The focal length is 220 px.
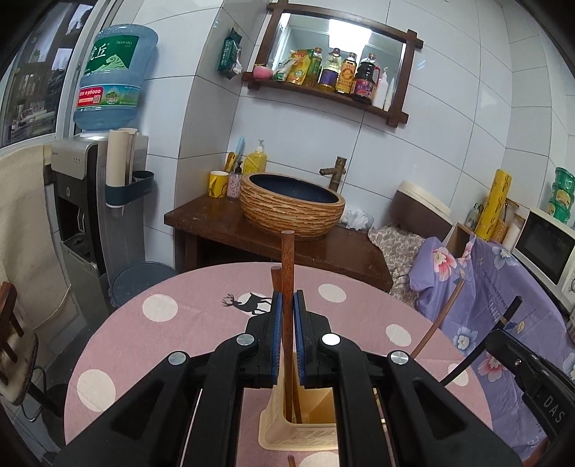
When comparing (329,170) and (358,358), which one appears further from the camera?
(329,170)

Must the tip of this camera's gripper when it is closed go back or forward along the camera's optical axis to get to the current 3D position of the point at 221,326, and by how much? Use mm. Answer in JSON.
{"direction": "forward", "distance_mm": 222}

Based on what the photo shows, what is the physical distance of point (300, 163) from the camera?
0.986m

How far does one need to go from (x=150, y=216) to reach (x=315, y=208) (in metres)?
0.643

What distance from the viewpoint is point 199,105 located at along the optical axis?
63.5cm

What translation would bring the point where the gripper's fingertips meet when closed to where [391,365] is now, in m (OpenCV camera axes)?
(0.036, 0.009, -0.068)

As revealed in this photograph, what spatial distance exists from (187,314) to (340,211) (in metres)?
0.572

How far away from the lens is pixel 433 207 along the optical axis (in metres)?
0.748

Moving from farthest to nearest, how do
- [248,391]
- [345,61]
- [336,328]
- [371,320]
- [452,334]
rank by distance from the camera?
[345,61]
[452,334]
[371,320]
[336,328]
[248,391]

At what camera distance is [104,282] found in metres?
0.598

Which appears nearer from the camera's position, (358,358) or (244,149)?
(358,358)

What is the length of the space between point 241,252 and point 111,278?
1.768 ft

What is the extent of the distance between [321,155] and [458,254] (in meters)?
0.895

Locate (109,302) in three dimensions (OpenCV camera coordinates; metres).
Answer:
(-0.705, 0.241, 0.632)

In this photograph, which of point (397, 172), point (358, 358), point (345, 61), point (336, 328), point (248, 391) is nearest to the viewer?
point (358, 358)

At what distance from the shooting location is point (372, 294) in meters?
0.547

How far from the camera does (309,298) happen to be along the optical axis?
482 millimetres

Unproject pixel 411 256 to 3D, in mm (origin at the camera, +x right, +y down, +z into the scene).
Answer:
(458, 58, 727)

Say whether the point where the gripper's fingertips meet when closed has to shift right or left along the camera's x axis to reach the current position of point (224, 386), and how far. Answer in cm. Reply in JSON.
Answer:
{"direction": "left", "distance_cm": 1.9}

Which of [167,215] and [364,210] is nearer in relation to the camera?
[167,215]

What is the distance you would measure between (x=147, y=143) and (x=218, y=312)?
2.224 ft

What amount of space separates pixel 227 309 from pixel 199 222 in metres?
0.384

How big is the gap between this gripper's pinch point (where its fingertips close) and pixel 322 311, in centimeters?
35.1

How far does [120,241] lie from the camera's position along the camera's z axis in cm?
65.5

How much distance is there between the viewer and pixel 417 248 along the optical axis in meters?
0.721

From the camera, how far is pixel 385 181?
95.6 centimetres

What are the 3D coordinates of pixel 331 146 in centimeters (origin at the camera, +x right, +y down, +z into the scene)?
(19.6, -43.6, 93.3)
